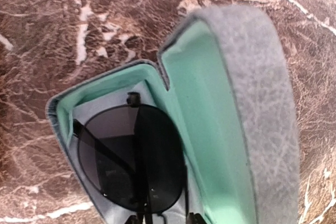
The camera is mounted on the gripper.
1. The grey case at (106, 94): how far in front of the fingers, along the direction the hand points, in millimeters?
about 43 millimeters
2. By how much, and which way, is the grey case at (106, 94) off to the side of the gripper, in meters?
0.034 meters left
